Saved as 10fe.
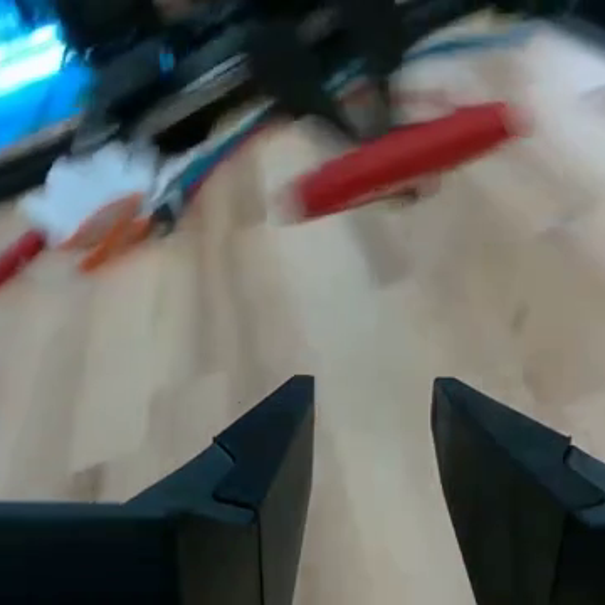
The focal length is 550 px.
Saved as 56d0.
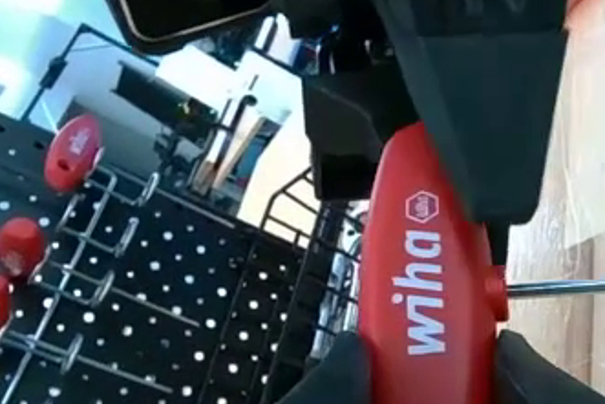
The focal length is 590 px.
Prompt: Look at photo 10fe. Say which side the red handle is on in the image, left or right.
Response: Right.

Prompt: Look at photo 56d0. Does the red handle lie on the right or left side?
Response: Left.

